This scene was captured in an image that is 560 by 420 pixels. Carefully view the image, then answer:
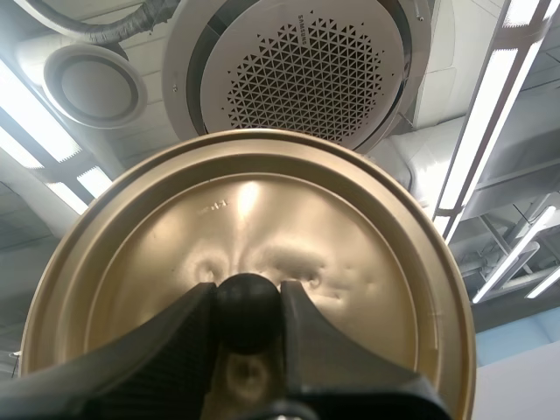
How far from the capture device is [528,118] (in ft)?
6.655

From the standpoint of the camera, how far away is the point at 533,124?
2.009 m

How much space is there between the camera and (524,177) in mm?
2307

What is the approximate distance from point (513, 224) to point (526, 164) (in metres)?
1.994

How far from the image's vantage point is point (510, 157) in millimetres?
2095

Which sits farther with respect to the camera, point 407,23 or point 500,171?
point 500,171

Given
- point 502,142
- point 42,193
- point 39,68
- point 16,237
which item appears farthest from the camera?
point 16,237

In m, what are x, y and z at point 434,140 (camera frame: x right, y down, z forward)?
(0.959, -0.444, 2.193)

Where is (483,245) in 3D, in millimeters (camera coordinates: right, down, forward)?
(2371, 438, 4062)

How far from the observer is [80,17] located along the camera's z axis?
1.809 meters

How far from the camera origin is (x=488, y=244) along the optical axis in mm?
4066

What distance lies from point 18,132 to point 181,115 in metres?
0.622

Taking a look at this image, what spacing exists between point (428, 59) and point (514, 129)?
1.104 meters

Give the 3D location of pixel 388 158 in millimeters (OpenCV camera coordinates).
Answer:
(658, -325, 2201)

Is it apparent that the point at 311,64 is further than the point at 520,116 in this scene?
No

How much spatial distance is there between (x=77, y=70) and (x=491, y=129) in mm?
1760

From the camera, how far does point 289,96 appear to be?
1.266 m

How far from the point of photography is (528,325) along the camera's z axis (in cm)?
460.4

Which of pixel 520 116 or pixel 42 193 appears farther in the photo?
pixel 520 116

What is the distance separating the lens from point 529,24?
1233 millimetres

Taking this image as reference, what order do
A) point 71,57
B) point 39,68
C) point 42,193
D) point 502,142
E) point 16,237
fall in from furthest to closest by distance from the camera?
point 16,237 > point 502,142 > point 42,193 > point 39,68 > point 71,57

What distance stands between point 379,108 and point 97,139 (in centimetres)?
123.9

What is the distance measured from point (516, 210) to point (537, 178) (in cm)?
145.3
